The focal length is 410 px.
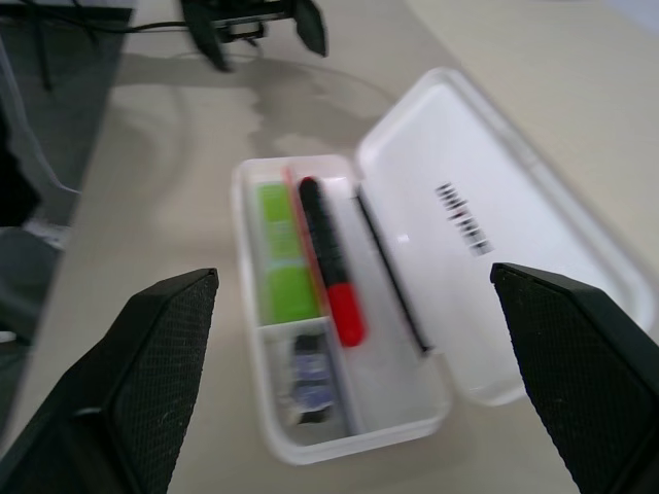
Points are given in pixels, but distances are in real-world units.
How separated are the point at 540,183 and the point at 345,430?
15.1 centimetres

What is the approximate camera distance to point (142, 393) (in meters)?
0.061

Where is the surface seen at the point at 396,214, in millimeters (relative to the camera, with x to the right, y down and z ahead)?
(48, -21, 270)

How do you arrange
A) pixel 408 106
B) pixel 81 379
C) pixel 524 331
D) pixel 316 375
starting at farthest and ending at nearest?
pixel 408 106 → pixel 316 375 → pixel 524 331 → pixel 81 379

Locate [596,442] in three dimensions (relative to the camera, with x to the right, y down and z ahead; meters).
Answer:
(0.043, 0.031, 0.064)

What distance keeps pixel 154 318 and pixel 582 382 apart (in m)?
0.072

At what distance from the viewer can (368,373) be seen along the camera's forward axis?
0.207 metres

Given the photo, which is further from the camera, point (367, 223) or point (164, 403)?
point (367, 223)

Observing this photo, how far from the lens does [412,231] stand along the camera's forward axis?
258 mm

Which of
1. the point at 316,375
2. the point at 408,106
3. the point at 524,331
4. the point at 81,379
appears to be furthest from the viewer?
the point at 408,106

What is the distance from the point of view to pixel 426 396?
19.9cm

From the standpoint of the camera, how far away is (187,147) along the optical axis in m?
0.320

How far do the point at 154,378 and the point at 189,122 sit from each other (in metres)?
0.315

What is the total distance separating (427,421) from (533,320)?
0.416 feet

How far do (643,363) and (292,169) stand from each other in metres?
0.262

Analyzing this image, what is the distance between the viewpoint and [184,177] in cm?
29.6

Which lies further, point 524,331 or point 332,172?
point 332,172

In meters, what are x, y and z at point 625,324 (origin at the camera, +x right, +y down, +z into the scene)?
(0.049, 0.013, 0.066)

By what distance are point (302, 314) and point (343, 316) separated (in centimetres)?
2.3

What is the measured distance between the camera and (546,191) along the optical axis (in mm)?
195

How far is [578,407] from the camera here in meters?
0.068

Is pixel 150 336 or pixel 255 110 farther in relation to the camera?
pixel 255 110

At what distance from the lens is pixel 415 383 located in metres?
0.204
